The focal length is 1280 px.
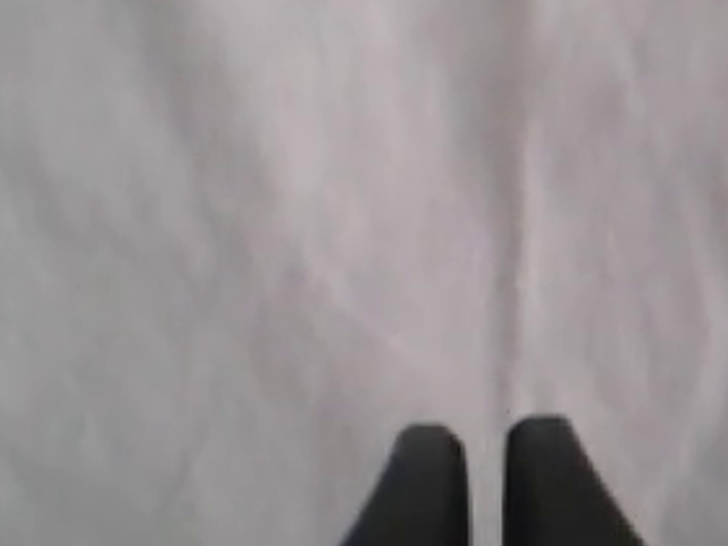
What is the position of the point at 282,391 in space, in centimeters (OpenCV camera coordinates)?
(-1.3, 1.9, 21.3)

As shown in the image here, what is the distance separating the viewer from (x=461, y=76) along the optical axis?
0.199 m

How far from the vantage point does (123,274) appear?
21.9 centimetres

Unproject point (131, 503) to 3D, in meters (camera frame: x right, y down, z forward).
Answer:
(-0.038, 0.037, 0.220)

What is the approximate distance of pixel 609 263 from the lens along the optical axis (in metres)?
0.197

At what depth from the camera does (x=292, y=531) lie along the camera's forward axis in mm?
213

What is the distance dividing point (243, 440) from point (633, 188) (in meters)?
0.076

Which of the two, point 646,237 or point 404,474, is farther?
point 646,237

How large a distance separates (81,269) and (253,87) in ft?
0.139

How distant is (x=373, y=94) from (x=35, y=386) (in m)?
0.076

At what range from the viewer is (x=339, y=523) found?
0.211m

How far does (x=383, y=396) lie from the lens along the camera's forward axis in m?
0.208

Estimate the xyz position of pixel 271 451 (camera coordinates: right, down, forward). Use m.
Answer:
(-0.015, 0.029, 0.214)

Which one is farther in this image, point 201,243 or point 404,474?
point 201,243

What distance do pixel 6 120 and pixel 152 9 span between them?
32 millimetres

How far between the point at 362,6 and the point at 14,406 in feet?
0.293

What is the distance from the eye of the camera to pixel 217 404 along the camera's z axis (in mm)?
216

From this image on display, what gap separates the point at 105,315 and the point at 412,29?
7.0 centimetres

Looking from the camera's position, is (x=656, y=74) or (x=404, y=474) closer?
(x=404, y=474)

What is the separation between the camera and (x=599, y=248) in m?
0.197

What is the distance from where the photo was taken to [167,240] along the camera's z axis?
21.7 cm
